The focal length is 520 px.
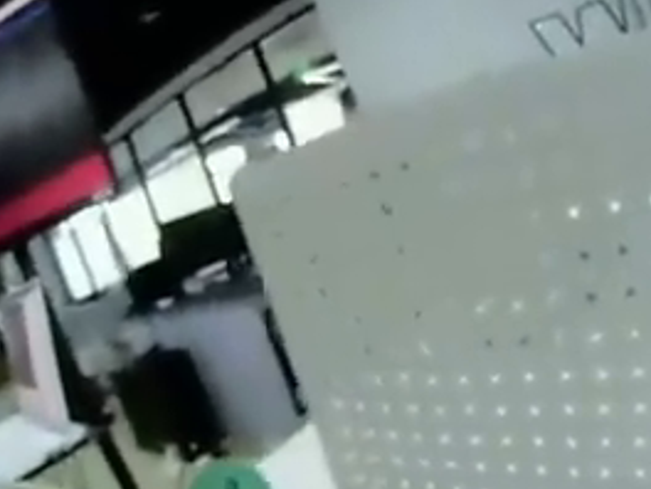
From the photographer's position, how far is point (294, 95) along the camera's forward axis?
3991 millimetres

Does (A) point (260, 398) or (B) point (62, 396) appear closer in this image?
(B) point (62, 396)

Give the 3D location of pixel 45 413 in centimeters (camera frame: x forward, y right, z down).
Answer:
(75.1, -46.6, 27.7)

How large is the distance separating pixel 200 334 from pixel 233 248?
67.7 cm

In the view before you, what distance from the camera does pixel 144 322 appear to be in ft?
9.34

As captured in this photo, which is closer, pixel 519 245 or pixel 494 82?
pixel 494 82

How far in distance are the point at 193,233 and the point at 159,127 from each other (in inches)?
90.18

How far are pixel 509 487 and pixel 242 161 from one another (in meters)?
4.29

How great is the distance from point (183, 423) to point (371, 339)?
2.39m

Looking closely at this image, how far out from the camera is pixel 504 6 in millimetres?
2472

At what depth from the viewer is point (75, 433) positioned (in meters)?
0.71

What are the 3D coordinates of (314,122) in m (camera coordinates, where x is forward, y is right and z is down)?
(3.963, -0.066, -0.942)

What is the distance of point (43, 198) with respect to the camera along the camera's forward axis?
2.118ft

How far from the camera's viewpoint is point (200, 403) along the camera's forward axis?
2.62 meters

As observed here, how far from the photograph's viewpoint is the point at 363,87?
289.1 cm

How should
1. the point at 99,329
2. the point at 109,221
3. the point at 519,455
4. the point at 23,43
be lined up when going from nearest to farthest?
the point at 519,455, the point at 23,43, the point at 99,329, the point at 109,221

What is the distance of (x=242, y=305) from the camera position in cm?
248.8

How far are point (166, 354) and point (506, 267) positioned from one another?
2.51 m

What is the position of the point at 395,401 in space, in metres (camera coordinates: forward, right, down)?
(0.405, 0.059, 0.123)

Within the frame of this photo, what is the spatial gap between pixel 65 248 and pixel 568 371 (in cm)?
553.5

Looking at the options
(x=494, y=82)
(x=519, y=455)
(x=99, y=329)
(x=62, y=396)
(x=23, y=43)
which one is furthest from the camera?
(x=99, y=329)

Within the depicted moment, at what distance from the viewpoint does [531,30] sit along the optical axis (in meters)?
2.44
